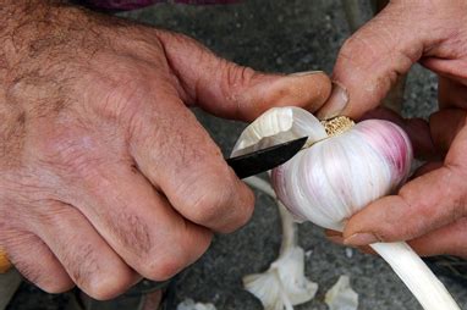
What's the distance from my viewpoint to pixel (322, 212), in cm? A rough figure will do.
45 cm
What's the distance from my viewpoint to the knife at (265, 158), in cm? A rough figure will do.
44 cm
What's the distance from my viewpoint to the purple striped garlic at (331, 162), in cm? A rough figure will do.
44 cm
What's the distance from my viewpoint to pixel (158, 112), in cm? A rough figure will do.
43 cm
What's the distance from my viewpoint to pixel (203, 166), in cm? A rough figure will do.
42 cm
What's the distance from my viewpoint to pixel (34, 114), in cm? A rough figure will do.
45 cm
